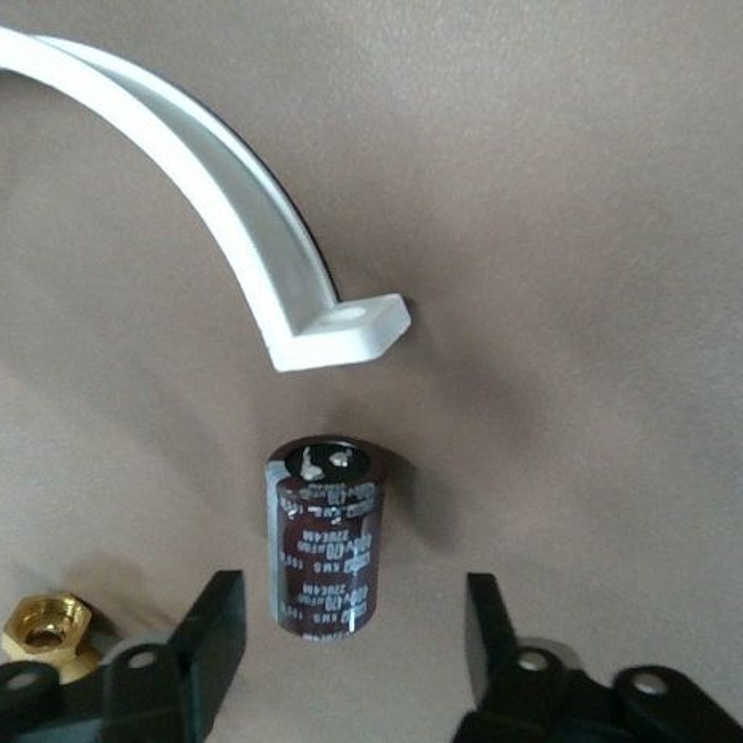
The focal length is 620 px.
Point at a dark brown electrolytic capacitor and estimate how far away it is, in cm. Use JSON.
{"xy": [329, 534], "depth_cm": 14.7}
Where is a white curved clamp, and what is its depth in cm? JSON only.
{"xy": [195, 176], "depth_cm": 12.1}
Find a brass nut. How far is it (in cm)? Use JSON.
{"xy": [47, 625], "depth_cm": 20.8}
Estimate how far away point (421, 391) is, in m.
0.157
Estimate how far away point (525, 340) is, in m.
0.146
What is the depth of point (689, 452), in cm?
14.8
